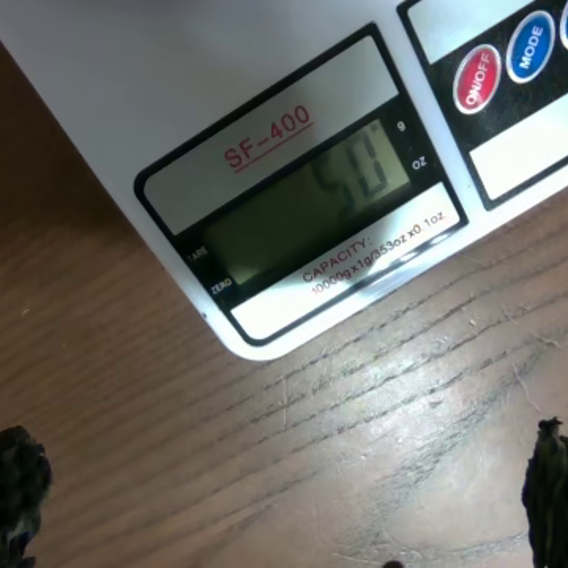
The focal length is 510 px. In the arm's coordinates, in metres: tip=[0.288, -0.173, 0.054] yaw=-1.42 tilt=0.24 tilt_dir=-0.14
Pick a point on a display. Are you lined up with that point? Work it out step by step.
Display: at (327, 196)
Going straight down, the gripper lands at: (274, 363)
Gap right in the picture ≈ 0.013 m
Gap up in the picture ≈ 0.047 m
Picture right, in the arm's axes = (cos(yaw), sin(yaw)) = (cos(-1.42), sin(-1.42)) = (0.150, -0.989)
Picture up, in the arm's axes = (-sin(yaw), cos(yaw)) = (0.989, 0.150)
Move = gap right × picture right + gap up × picture up = 0.013 × (0.150, -0.989) + 0.047 × (0.989, 0.150) = (0.048, -0.006) m
New position = tip + move = (0.288, -0.173) + (0.048, -0.006) = (0.336, -0.179) m
Distance to move = √(0.048² + (-0.006)²) = 0.048 m
Lined up (within 0.02 m)? 0.048 ≥ 0.02, so no
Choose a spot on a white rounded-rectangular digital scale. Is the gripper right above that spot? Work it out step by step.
White rounded-rectangular digital scale: at (316, 139)
Going straight down, the gripper lands at: (274, 363)
Gap right in the picture ≈ 0.009 m
Gap up in the picture ≈ 0.060 m
Picture right, in the arm's axes = (cos(yaw), sin(yaw)) = (cos(-1.42), sin(-1.42)) = (0.150, -0.989)
Picture up, in the arm's axes = (-sin(yaw), cos(yaw)) = (0.989, 0.150)
Move = gap right × picture right + gap up × picture up = 0.009 × (0.150, -0.989) + 0.060 × (0.989, 0.150) = (0.061, 0.000) m
New position = tip + move = (0.288, -0.173) + (0.061, 0.000) = (0.349, -0.173) m
Distance to move = √(0.061² + 0.000²) = 0.061 m
Lined up (within 0.02 m)? 0.061 ≥ 0.02, so no
